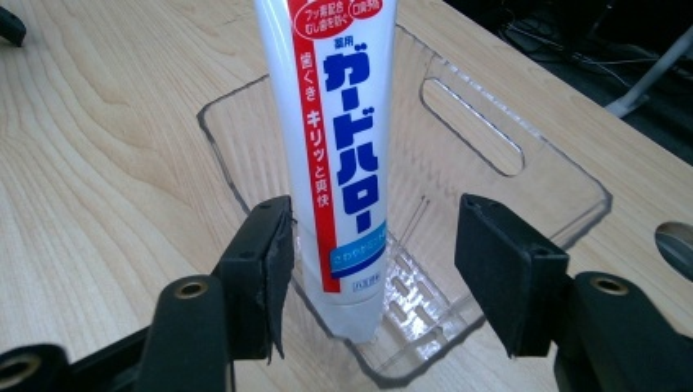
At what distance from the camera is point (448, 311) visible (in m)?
0.20

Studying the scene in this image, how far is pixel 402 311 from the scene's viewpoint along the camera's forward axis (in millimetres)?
196

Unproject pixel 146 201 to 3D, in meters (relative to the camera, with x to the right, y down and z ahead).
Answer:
(-0.125, 0.004, 0.221)

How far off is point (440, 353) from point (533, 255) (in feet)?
0.45

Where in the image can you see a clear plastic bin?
(523,175)

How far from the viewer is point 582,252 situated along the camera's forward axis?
0.754ft

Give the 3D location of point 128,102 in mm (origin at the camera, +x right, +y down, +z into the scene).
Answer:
(-164, -71, 267)

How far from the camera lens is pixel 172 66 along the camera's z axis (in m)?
0.29

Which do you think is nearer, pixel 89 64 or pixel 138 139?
pixel 138 139

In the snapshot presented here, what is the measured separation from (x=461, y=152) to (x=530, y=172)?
3.3 centimetres

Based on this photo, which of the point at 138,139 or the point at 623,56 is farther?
the point at 623,56

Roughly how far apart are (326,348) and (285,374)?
2.3 cm

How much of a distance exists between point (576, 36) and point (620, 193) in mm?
1549

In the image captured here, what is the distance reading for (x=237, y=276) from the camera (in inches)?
2.72

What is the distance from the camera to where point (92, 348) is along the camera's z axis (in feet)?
0.56

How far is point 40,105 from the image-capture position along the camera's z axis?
0.846 feet

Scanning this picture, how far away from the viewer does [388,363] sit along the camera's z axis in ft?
0.59

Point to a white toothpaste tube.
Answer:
(344,154)

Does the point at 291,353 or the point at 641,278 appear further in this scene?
the point at 641,278
